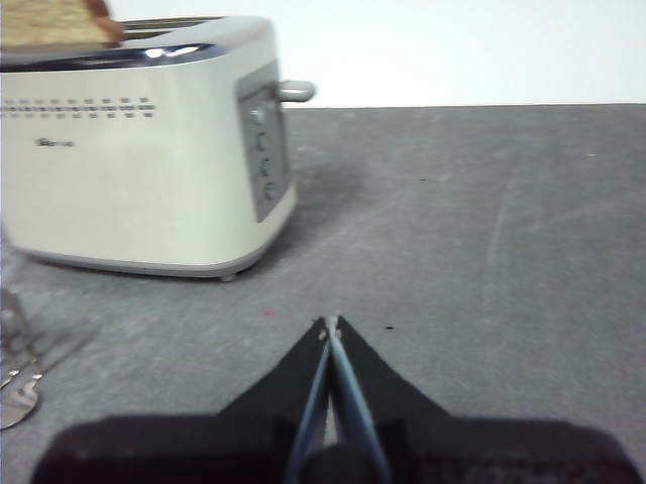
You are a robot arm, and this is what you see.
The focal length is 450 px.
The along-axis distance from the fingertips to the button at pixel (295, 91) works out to 27 cm.
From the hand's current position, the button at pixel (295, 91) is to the left.
